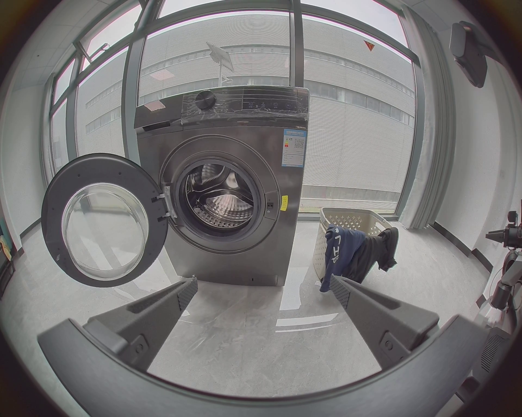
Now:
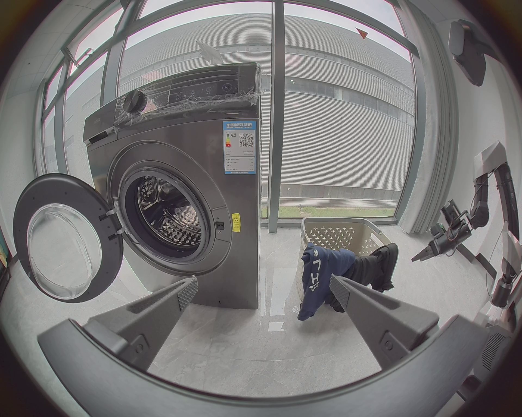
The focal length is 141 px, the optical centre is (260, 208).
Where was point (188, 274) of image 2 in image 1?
[228, 252]
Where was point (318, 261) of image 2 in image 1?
[339, 237]
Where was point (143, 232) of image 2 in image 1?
[189, 216]
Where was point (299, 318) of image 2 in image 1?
[322, 290]
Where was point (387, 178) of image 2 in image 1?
[388, 179]
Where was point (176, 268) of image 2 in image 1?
[216, 248]
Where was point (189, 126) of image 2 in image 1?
[257, 128]
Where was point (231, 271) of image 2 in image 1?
[271, 246]
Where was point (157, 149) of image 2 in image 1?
[225, 143]
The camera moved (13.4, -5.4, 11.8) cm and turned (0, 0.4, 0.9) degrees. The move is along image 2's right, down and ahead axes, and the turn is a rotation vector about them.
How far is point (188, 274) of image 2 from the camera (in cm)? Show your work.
In image 1: (228, 252)
Lens distortion: too large to triangulate
Depth by eye ≈ 45.2 cm
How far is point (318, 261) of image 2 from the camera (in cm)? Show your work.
In image 1: (339, 237)
Lens distortion: too large to triangulate
Depth by eye ≈ 40.8 cm
